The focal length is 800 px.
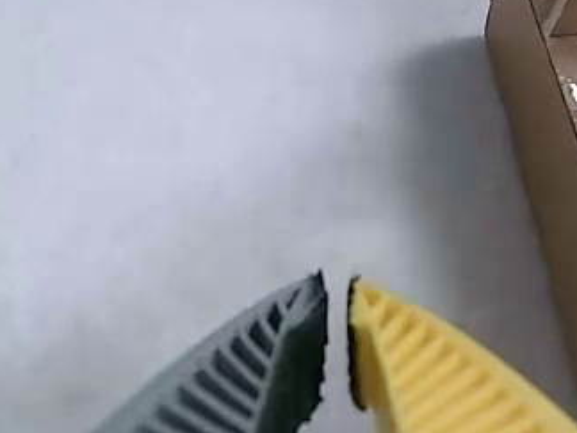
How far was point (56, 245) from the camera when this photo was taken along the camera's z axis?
0.798 ft

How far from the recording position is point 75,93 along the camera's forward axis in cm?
27.7

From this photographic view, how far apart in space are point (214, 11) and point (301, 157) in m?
0.077

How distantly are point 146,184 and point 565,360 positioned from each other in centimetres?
13.4

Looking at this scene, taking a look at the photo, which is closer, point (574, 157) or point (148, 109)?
point (574, 157)

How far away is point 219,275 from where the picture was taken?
9.25 inches

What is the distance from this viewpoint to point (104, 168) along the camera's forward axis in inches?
10.19

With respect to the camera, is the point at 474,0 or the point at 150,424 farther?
the point at 474,0

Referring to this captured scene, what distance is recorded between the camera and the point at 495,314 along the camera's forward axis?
0.224 m

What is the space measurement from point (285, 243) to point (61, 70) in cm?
10.5

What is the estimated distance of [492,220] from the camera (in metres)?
0.243

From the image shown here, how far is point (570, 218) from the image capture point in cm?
20.6

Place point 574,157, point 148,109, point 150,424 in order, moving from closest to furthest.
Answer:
point 150,424, point 574,157, point 148,109

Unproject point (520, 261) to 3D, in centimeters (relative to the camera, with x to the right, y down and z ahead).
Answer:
(6.9, 1.4, 23.5)

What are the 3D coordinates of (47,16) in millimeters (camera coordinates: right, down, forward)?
(-87, -72, 299)

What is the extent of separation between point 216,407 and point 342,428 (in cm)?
11.3

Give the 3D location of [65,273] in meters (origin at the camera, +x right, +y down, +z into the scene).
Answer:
(-0.062, 0.015, 0.238)

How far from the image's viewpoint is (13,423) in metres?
0.214

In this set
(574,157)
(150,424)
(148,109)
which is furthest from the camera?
(148,109)

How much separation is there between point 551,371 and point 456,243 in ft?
0.150

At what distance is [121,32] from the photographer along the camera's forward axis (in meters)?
0.294

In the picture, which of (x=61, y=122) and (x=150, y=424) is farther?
(x=61, y=122)
